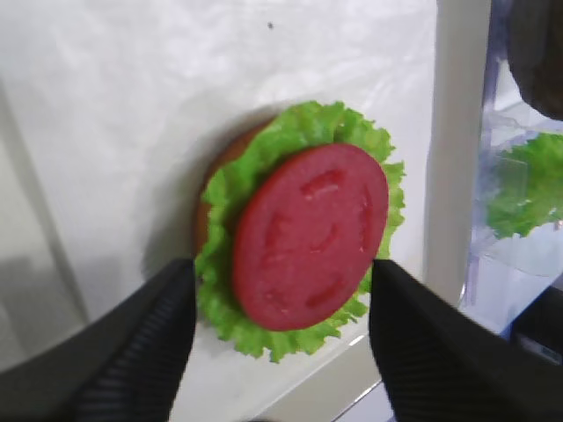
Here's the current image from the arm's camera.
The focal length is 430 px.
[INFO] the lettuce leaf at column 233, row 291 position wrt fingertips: Left 2.0 centimetres, down 2.8 centimetres, forward 4.0 centimetres
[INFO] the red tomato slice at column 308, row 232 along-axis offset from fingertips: 5.3 centimetres
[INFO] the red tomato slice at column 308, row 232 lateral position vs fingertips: Right 1.0 centimetres
